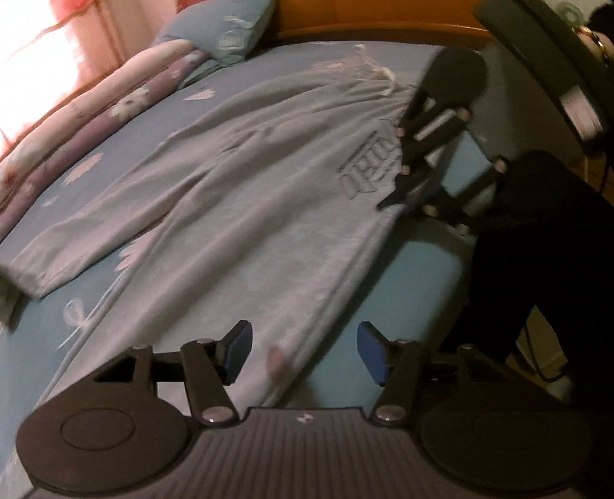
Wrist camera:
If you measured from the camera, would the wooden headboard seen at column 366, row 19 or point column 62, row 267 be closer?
Point column 62, row 267

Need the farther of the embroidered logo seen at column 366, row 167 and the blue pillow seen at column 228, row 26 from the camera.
The blue pillow

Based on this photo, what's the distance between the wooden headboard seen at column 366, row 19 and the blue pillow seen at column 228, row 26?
49.7 centimeters

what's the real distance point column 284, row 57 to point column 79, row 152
73.6 centimeters

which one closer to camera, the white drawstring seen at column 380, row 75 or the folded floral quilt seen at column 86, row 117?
The white drawstring

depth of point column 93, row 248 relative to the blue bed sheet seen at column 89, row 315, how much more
6.3 centimeters

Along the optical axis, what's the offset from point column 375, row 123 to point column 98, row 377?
-26.5 centimeters

